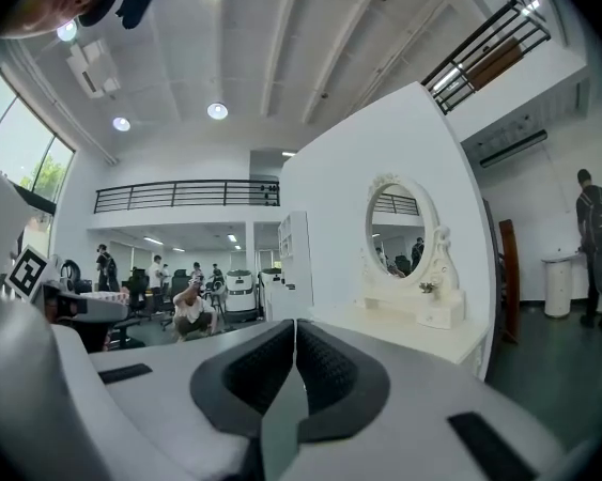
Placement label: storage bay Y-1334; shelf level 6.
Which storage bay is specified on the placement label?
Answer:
Y-1334
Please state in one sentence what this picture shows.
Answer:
The picture shows a wide-angle view past a gripper's jaws into a large, high-ceilinged room with a vanity table, a mirror and several people.
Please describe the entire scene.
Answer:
A gripper with dark, textured jaws occupies the foreground, facing a dressing table with an ornate oval mirror set against a partition wall. Several people and pieces of equipment are visible in the background beneath an upper level with dark railings. Ceiling lights and a tall window illuminate the spacious room.
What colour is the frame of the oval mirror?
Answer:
The frame of the oval mirror is white.
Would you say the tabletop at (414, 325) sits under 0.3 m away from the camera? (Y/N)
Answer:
N
